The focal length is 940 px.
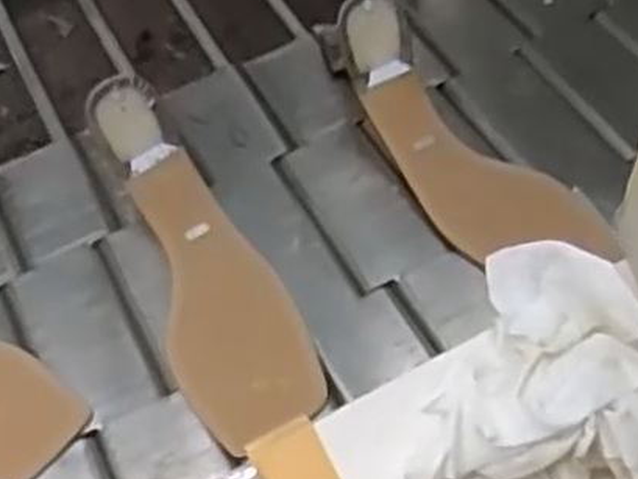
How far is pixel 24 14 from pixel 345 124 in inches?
20.23

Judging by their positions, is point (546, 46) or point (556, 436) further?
point (546, 46)

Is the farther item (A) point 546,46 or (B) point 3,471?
(A) point 546,46

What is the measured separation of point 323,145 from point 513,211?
14.0cm

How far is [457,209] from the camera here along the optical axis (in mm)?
581

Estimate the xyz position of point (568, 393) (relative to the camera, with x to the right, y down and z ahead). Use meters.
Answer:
(0.107, 0.066, 0.399)

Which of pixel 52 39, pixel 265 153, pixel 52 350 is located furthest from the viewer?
pixel 52 39

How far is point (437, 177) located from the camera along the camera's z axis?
1.945 feet

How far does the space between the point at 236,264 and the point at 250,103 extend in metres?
0.146

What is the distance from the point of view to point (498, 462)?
0.407 metres

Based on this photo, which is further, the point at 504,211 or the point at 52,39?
the point at 52,39

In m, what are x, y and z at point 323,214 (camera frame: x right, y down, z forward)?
(0.003, -0.016, 0.599)

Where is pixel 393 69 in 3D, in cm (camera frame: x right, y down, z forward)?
(4.8, -10.9, 61.2)

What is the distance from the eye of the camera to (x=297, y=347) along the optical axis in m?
0.534

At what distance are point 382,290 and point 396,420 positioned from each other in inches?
4.88

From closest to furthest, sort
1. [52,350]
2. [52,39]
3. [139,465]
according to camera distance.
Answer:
1. [139,465]
2. [52,350]
3. [52,39]

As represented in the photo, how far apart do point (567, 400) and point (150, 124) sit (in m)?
0.310

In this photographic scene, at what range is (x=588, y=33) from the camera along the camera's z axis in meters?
0.683

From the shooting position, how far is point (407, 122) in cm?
60.8

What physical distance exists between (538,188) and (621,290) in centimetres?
15.0

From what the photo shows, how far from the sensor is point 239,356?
1.750 feet

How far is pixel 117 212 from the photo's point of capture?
0.616m

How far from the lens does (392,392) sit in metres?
0.457
